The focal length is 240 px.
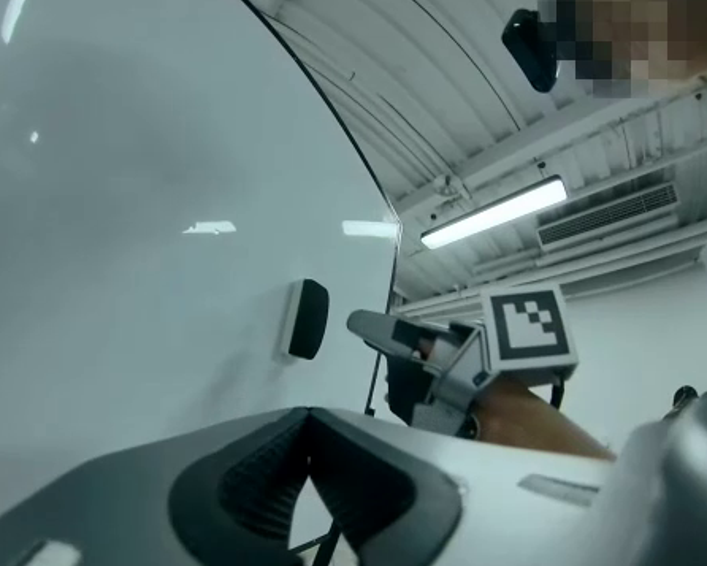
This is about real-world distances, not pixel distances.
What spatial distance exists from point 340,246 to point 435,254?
235.3cm

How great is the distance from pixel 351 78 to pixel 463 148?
91.4 cm

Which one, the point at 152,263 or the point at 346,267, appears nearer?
the point at 152,263

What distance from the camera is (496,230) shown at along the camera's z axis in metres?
2.101

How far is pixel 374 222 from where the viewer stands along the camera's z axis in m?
0.585

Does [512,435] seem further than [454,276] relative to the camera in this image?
No

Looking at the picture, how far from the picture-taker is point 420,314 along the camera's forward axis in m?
3.096

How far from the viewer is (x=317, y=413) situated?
3.74 inches

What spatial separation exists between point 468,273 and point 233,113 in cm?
289.9

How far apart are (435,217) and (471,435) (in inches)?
86.60

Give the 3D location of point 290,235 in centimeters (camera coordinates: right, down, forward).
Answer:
(-8.9, -6.9, 33.2)

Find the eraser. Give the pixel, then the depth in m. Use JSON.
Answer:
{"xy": [308, 319], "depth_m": 0.327}

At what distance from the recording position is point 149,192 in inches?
6.59

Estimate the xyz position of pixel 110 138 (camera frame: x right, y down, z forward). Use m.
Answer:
(-0.211, -0.137, 0.130)

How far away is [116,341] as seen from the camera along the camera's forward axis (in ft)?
0.452

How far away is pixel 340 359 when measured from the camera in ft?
1.396

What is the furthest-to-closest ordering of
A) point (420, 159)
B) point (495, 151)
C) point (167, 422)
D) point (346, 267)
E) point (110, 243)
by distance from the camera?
point (420, 159) > point (495, 151) > point (346, 267) > point (167, 422) > point (110, 243)

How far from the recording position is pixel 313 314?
1.096 ft
